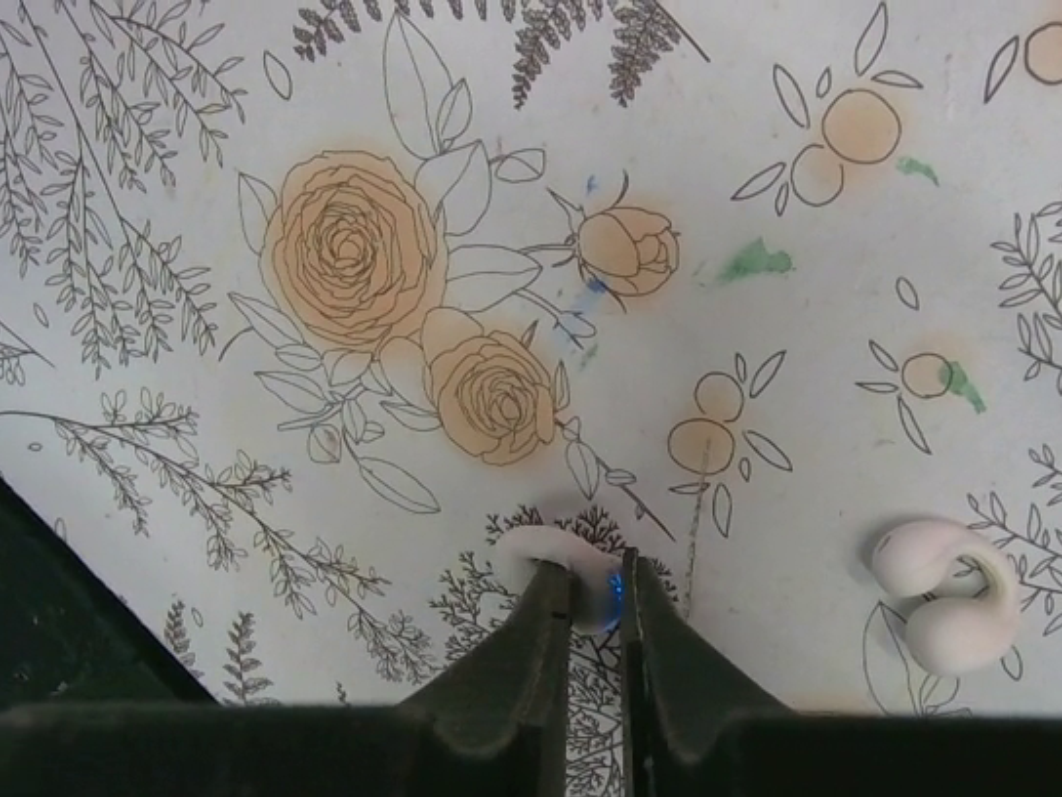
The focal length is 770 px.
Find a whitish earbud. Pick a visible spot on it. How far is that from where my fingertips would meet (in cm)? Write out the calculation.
Where the fingertips would meet: at (598, 576), depth ≈ 14.9 cm
Whitish earbud: at (953, 635), depth ≈ 13.2 cm
Forward = object depth - fingertip depth = 13.2 - 14.9 = -1.7 cm
Right of the fingertips ≈ 6.2 cm
Down from the fingertips ≈ 0.8 cm
Straight-line distance = √(forward² + right² + down²) = √((-1.7)² + 6.2² + 0.8²) = 6.5 cm
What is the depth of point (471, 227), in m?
0.146
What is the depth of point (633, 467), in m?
0.151
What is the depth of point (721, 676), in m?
0.088
